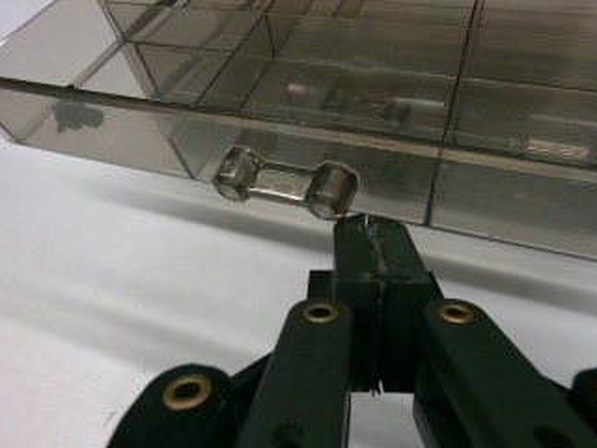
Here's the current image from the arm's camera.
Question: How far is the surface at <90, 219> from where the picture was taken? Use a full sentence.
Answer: The depth at the surface at <90, 219> is 21.9 cm.

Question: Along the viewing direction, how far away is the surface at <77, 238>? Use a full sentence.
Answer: The camera sees the surface at <77, 238> at a depth of 21.2 cm.

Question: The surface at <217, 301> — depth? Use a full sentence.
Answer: The surface at <217, 301> is at a depth of 17.7 cm.

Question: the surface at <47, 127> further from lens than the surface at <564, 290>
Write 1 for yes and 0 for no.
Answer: 0

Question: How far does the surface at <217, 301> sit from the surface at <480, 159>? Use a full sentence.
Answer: The actual distance between the surface at <480, 159> and the surface at <217, 301> is close to 12.8 cm.

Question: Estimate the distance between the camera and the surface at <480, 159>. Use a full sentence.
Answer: Looking through the camera, the surface at <480, 159> is about 8.1 cm away.

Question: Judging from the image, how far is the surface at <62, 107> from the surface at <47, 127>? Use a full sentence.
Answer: The segment joining the surface at <62, 107> and the surface at <47, 127> has a length of 1.9 cm.

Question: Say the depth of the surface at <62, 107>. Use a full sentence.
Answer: Relative to the camera, the surface at <62, 107> sits at a depth of 11.8 cm.

